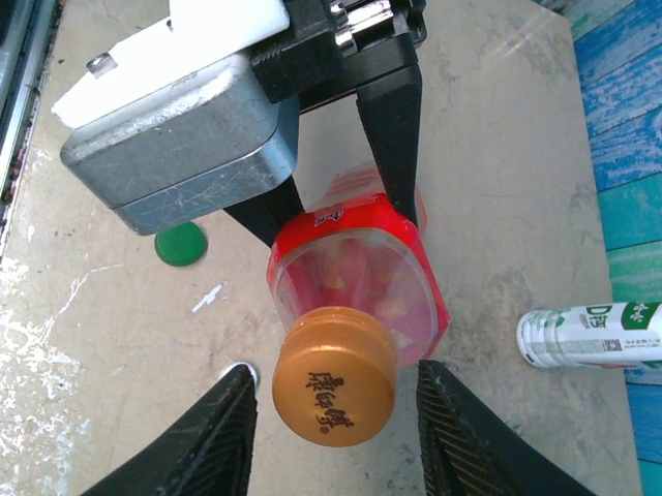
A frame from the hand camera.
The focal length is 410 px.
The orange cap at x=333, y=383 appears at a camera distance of 9.0 centimeters.
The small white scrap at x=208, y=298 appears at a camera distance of 34.8 centimeters.
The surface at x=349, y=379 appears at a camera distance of 9.0 centimeters.
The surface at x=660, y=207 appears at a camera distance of 55.3 centimeters.
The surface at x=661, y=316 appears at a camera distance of 34.9 centimeters.
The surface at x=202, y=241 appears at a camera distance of 35.1 centimeters.
